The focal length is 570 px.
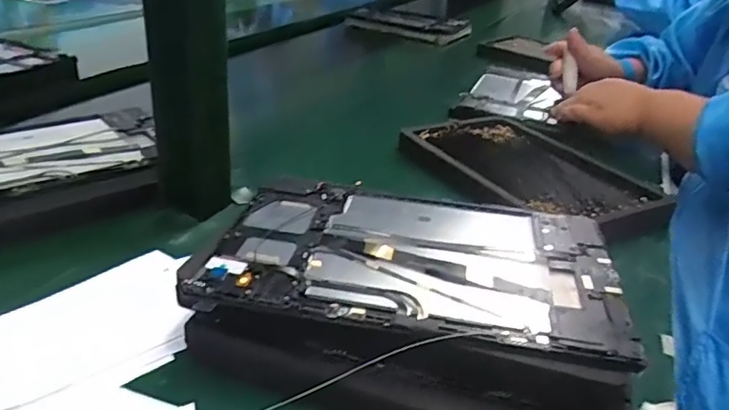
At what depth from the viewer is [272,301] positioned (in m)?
0.301

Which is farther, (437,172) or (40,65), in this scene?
(40,65)

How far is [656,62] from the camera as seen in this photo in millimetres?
773

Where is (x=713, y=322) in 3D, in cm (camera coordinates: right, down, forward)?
(39.7, 13.4, 64.4)

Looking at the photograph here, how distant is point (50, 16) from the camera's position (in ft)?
4.401

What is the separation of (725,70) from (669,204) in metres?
0.323

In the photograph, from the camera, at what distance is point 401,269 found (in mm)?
336

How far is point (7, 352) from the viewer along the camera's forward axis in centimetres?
31.3

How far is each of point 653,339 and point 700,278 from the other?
0.352 meters

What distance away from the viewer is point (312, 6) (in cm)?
209.7

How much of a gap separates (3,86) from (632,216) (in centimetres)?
72.5

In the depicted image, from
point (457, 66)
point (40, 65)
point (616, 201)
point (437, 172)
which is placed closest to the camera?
point (616, 201)

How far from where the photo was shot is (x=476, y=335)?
0.939 ft

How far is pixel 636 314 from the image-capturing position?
39.9cm

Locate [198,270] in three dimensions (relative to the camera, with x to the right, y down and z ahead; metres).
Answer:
(-0.093, 0.037, 0.319)

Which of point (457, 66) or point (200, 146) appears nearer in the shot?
point (200, 146)

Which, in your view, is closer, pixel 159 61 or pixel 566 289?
pixel 566 289

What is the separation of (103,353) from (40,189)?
19.4cm

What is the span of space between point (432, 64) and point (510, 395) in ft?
2.968

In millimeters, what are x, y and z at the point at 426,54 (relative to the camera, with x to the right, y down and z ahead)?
(121, -296, 1113)

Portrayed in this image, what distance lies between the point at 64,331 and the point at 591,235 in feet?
1.114

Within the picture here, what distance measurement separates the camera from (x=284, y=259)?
0.338 metres

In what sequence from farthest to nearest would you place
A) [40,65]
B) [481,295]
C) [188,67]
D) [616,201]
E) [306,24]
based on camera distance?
[306,24]
[40,65]
[616,201]
[188,67]
[481,295]
